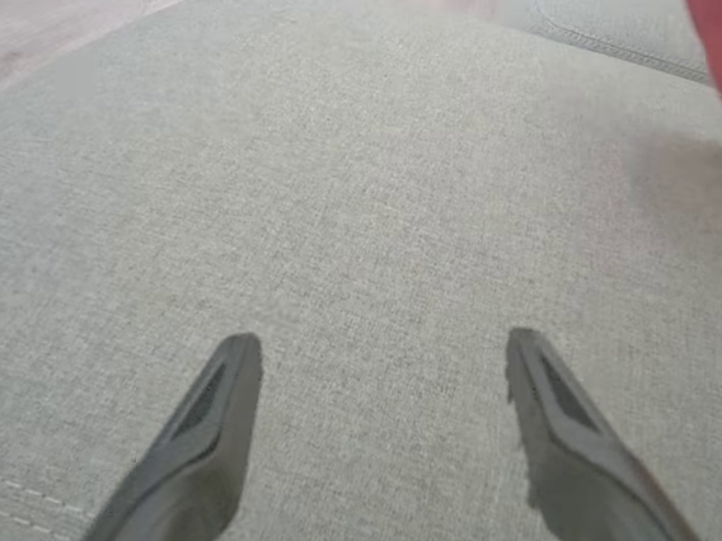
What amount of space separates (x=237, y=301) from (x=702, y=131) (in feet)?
0.991

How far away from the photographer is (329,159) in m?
0.276

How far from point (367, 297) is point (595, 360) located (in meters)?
0.083

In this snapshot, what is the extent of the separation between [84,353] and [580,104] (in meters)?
0.294

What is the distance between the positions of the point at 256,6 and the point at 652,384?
0.351m

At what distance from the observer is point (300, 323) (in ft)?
0.693

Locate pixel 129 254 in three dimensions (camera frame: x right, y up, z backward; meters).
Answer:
(-0.082, 0.006, -0.222)

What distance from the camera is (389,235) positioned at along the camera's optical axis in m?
0.246

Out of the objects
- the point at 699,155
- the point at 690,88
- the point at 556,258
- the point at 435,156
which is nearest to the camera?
the point at 556,258

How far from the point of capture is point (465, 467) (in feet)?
0.604

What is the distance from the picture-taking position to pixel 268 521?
0.556 ft

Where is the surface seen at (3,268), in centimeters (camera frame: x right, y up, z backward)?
(-12.2, 0.1, -21.3)

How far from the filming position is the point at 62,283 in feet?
0.692

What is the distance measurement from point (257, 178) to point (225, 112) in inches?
2.20

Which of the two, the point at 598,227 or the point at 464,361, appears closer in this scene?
the point at 464,361

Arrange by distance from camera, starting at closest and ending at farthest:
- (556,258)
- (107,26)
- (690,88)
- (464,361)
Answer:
(464,361) < (556,258) < (690,88) < (107,26)

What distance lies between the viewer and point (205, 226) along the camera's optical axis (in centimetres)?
23.6

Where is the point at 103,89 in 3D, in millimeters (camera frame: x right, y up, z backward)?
(-125, 88, -307)

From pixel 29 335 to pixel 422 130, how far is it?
197mm

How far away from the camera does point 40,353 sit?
0.636 ft

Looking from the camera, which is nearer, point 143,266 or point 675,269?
point 143,266

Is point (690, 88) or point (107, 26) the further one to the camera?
point (107, 26)

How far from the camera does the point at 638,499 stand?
7.0 cm
